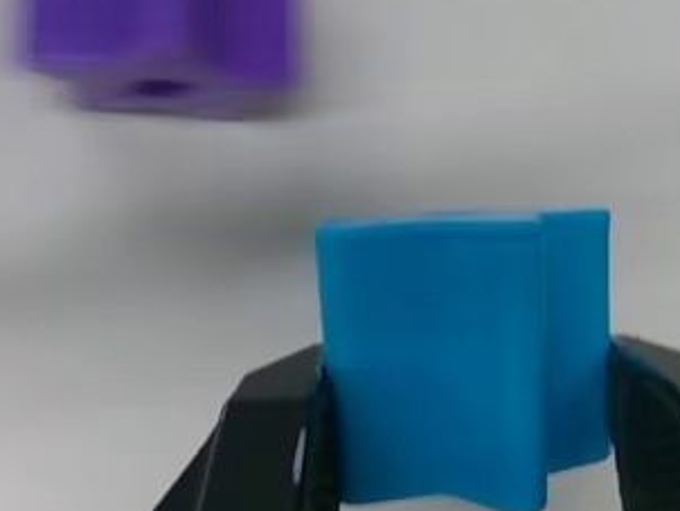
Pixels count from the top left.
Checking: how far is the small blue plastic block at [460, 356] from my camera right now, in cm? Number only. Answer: 9
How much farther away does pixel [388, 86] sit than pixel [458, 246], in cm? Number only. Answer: 6
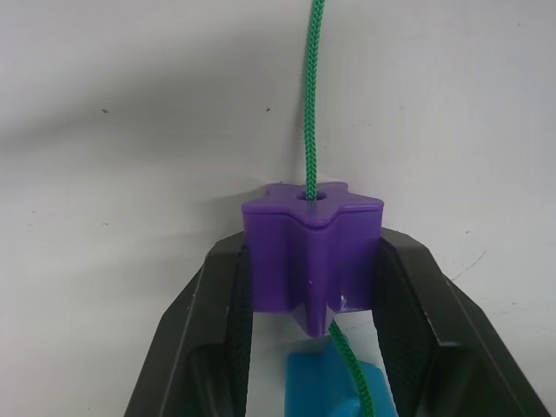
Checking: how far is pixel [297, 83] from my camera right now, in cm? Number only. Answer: 10
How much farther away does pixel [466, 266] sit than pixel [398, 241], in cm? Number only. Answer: 3
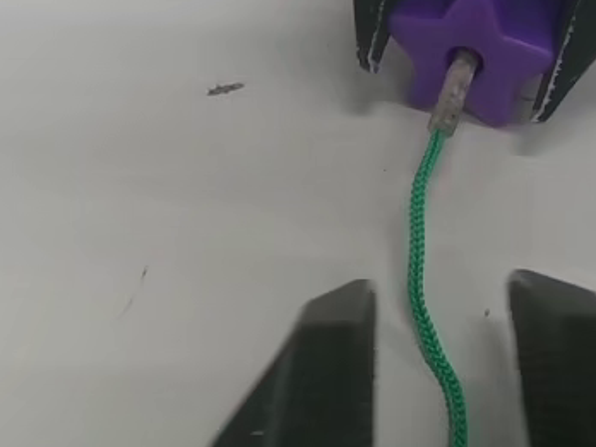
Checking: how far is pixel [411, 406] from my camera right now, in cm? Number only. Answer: 10
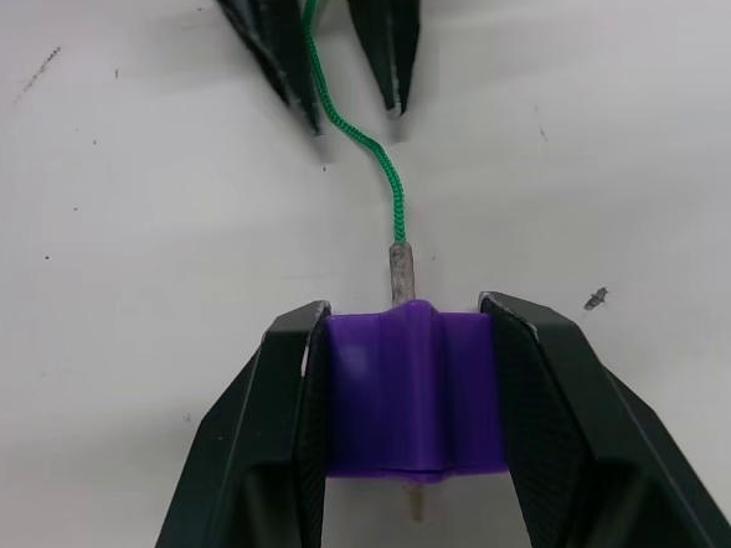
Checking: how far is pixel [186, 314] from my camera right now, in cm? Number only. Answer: 11
